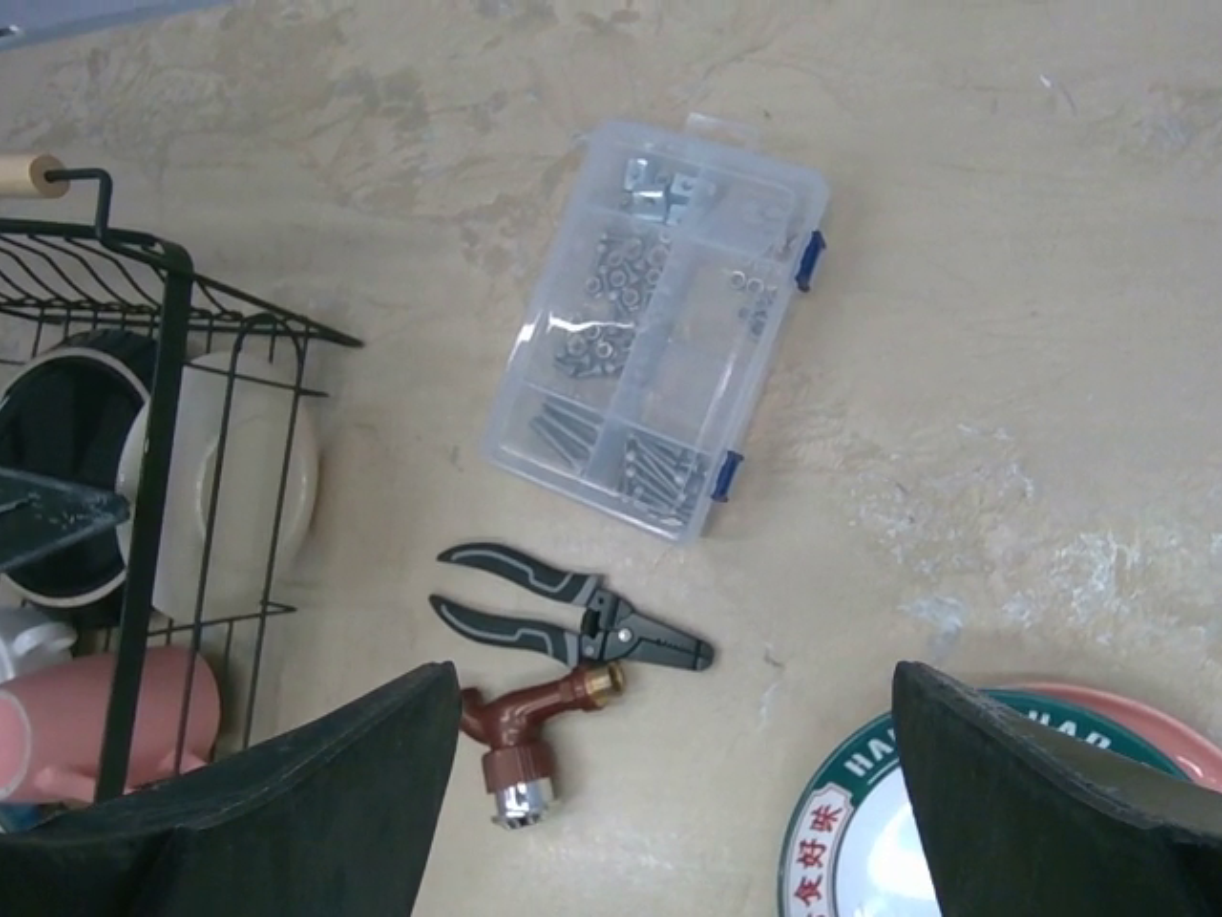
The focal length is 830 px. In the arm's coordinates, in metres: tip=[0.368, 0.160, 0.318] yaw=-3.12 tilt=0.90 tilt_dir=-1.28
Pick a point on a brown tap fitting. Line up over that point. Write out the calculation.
Brown tap fitting: pixel (503, 725)
Going straight down, the gripper lands at: (856, 605)
Offset right in the image ≈ -0.192 m
Offset up in the image ≈ -0.066 m
Image right, in the arm's axes = (cos(yaw), sin(yaw)) = (cos(-3.12), sin(-3.12)) = (-1.000, -0.022)
Image up, in the arm's axes = (-sin(yaw), cos(yaw)) = (0.022, -1.000)
Move = offset right × image right + offset up × image up = -0.192 × (-1.000, -0.022) + (-0.066) × (0.022, -1.000) = (0.191, 0.070) m
Goal = tip + move = (0.368, 0.160) + (0.191, 0.070) = (0.559, 0.230) m
Distance to move = √(0.191² + 0.070²) = 0.203 m
Lined up before moving (within 0.02 m)? 0.203 ≥ 0.02, so no
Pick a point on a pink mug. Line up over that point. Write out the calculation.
Pink mug: pixel (35, 721)
Going straight down, the gripper lands at: (856, 605)
Offset right in the image ≈ -0.408 m
Offset up in the image ≈ -0.058 m
Image right, in the arm's axes = (cos(yaw), sin(yaw)) = (cos(-3.12), sin(-3.12)) = (-1.000, -0.022)
Image up, in the arm's axes = (-sin(yaw), cos(yaw)) = (0.022, -1.000)
Move = offset right × image right + offset up × image up = -0.408 × (-1.000, -0.022) + (-0.058) × (0.022, -1.000) = (0.407, 0.067) m
Goal = tip + move = (0.368, 0.160) + (0.407, 0.067) = (0.775, 0.227) m
Distance to move = √(0.407² + 0.067²) = 0.412 m
Lined up before moving (within 0.02 m)? 0.412 ≥ 0.02, so no
